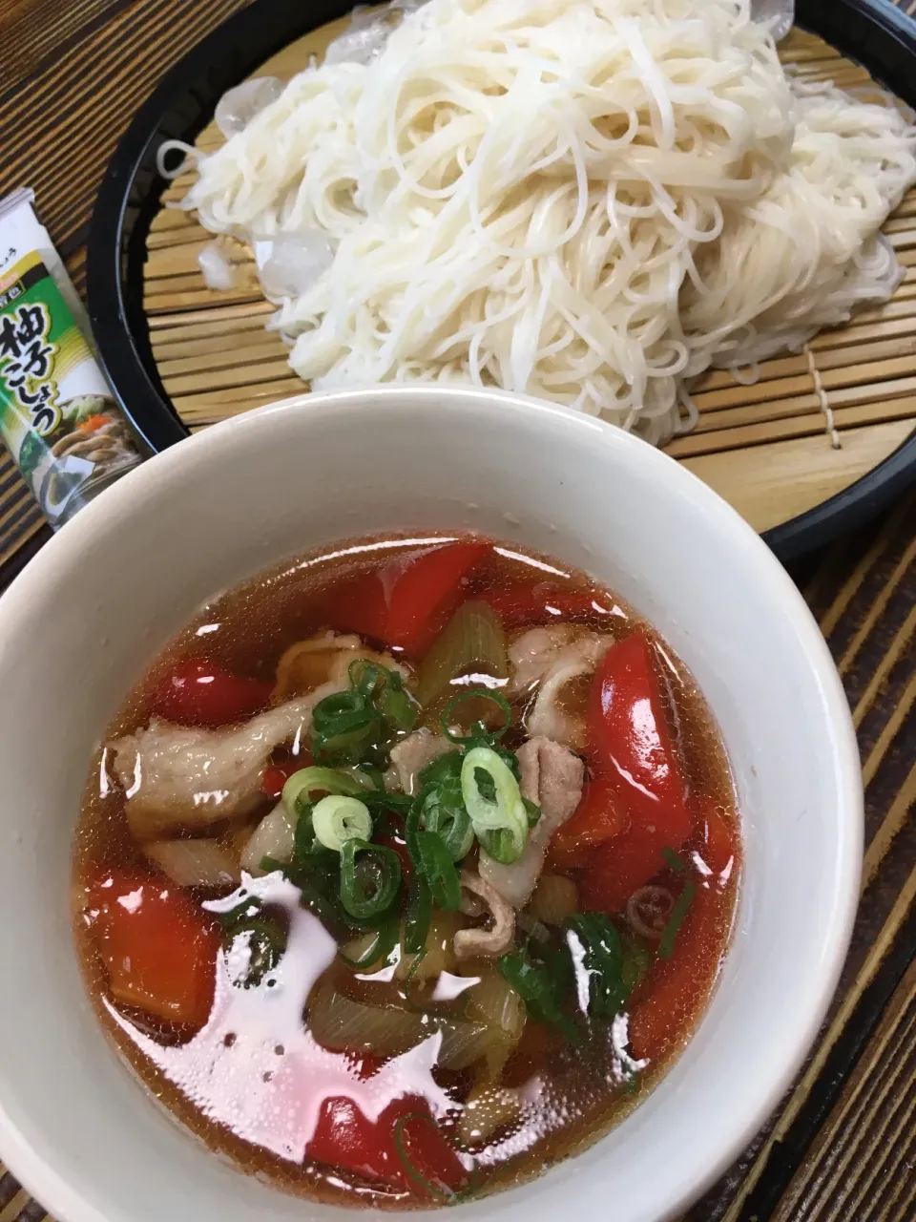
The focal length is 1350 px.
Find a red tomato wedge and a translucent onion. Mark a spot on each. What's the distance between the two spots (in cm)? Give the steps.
Red tomato wedge: pixel (633, 775), depth ~ 20.4 cm
Translucent onion: pixel (391, 1029), depth ~ 19.2 cm
Difference in the image plane ~ 5.0 cm
Depth difference = 20.4 - 19.2 = 1.2 cm
Straight-line distance = sqrt(difference in the image plane**2 + depth difference**2) = sqrt(5.0**2 + 1.2**2) = 5.1 cm
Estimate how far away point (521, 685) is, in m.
0.21
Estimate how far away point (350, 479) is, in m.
0.20
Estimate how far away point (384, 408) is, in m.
0.19
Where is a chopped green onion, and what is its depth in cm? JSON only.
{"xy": [496, 808], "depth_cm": 18.8}
